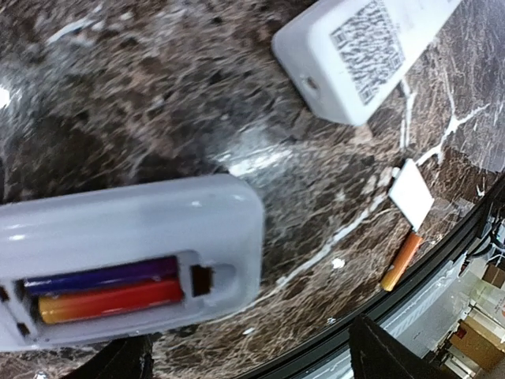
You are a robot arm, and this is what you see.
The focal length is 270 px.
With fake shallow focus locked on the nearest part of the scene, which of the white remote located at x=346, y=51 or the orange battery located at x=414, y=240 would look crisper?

The white remote

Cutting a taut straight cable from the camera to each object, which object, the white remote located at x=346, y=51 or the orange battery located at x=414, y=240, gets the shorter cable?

The white remote

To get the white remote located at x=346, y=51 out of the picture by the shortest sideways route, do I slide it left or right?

Right

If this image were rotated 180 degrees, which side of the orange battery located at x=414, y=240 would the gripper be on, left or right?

Right

